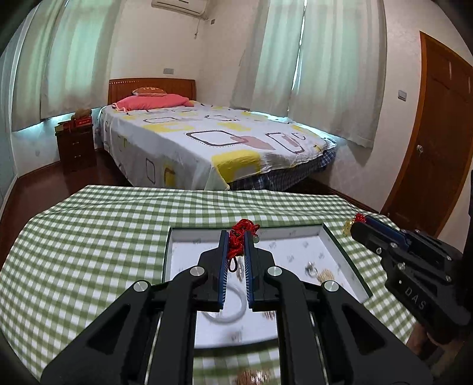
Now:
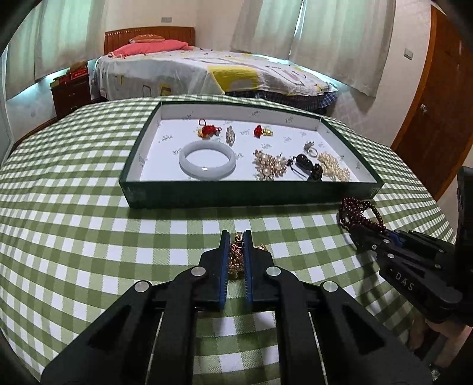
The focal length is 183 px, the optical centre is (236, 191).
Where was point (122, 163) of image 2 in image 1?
hidden
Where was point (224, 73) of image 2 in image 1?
[228, 164]
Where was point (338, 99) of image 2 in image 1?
[337, 155]
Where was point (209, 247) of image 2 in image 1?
[233, 373]
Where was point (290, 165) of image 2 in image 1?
hidden
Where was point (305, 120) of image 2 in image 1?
[308, 229]
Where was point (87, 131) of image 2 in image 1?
[101, 242]
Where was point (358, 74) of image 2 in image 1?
[354, 126]
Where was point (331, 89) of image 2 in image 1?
[330, 145]
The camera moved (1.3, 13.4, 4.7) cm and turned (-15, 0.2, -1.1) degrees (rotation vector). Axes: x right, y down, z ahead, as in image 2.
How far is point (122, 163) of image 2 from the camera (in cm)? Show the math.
Match in image 1: hidden, so can't triangulate
Estimated depth ≈ 19.7 cm
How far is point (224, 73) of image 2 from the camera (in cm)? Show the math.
Match in image 1: (228, 164)
Lens distortion: too large to triangulate
Estimated depth ≈ 46.9 cm
